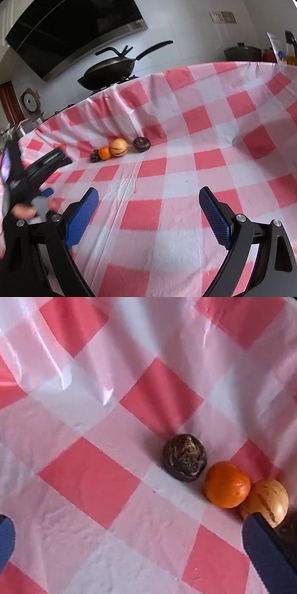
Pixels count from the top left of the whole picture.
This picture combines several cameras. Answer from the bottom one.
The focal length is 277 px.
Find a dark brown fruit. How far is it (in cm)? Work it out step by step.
Position in the image: (185, 456)
Edge pixels: (166, 442), (202, 472)
Apparent span = sqrt((202 - 166)^2 + (472 - 442)^2) = 47 px
True span ≈ 3.9 cm
Distance from the camera = focal length * true span / apparent span = 277 * 3.9 / 47 = 23.0 cm
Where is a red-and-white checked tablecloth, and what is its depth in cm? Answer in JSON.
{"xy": [86, 593], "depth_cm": 12.7}
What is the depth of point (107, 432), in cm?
22.5
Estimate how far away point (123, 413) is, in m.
0.25
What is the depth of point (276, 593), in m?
0.07
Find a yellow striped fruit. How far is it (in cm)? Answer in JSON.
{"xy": [266, 501], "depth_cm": 20.3}
